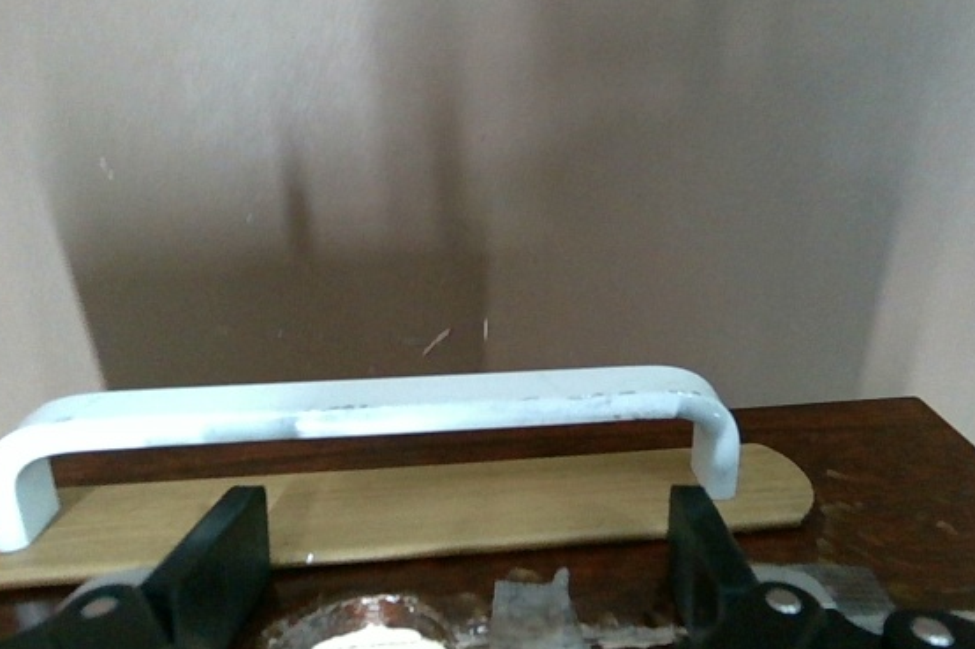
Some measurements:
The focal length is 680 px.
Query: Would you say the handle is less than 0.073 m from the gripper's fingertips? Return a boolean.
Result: true
